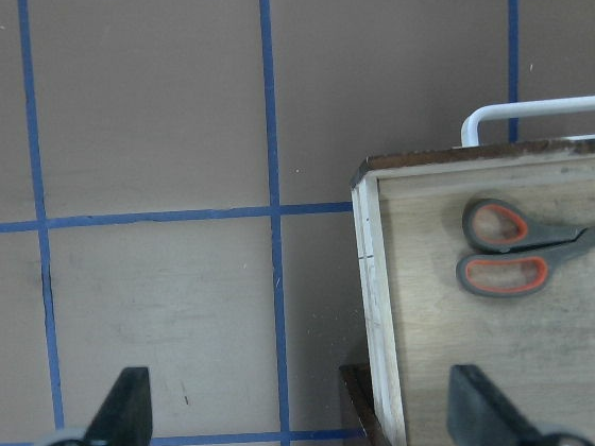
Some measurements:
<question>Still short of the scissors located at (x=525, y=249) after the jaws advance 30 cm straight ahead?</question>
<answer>no</answer>
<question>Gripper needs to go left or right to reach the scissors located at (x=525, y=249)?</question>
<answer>right</answer>
